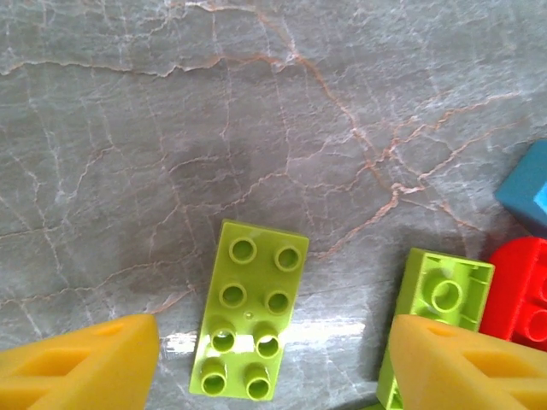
If the robot pushed the red brick near (521, 290) sideways toward the lime brick near (248, 312), would it push to the left or right, as seen by the camera?
=> left
If I put my fingers on the right side of the lime brick near (248, 312), from the camera's view, are they between the lime brick near (248, 312) and the red brick near (521, 290)?
=> yes
